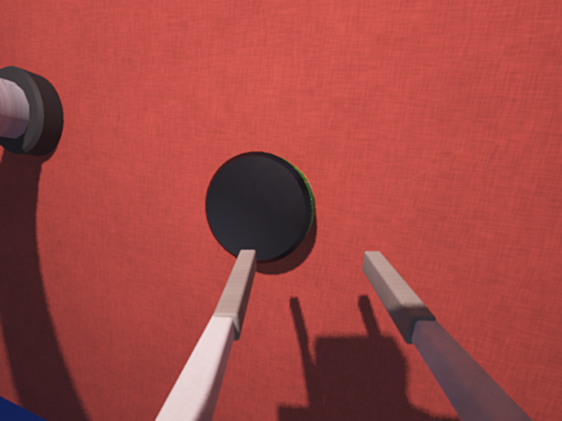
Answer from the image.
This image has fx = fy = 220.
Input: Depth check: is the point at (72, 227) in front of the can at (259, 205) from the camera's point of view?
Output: no
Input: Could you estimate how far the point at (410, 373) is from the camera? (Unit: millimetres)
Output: Approximately 178 millimetres.
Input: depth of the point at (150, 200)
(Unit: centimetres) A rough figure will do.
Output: The depth is 22 centimetres.
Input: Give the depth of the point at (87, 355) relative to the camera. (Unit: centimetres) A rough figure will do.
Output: It's about 27 centimetres away.
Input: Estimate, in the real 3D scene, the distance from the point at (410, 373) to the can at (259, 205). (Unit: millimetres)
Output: roughly 186 millimetres
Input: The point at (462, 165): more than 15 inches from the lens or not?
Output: no
